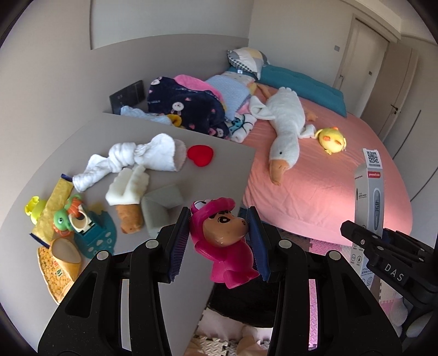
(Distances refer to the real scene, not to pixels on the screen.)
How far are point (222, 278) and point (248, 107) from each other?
3.119ft

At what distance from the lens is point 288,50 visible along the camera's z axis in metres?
1.967

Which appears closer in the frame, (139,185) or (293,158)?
(139,185)

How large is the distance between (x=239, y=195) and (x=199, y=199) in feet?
0.212

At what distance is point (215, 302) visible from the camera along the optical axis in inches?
26.18

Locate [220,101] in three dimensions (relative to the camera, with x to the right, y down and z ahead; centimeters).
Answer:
(0.1, -27.4, 59.3)

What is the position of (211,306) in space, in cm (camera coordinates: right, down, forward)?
(-3.3, 53.7, 53.0)

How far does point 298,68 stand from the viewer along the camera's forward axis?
6.973ft

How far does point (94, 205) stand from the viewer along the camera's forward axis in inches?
8.65

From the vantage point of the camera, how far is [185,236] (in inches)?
4.02

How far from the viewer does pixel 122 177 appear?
0.219m

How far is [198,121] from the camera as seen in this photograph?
52.2 centimetres

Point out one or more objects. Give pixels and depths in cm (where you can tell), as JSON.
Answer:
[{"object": "teal plastic toy", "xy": [92, 235], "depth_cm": 18.0}, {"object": "red heart", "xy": [200, 155], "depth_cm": 29.8}, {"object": "grey folded sock", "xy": [162, 208], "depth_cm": 20.9}, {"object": "knotted white towel", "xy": [128, 158], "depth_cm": 25.7}, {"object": "snack packet", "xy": [55, 271]}, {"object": "round yellow chick", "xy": [332, 141], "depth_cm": 84.9}]

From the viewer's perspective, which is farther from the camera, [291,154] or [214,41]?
[214,41]

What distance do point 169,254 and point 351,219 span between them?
103.8 centimetres

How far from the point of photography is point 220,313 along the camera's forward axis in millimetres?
504

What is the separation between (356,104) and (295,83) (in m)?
3.066

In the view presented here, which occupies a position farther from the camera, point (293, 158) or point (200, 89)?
point (293, 158)
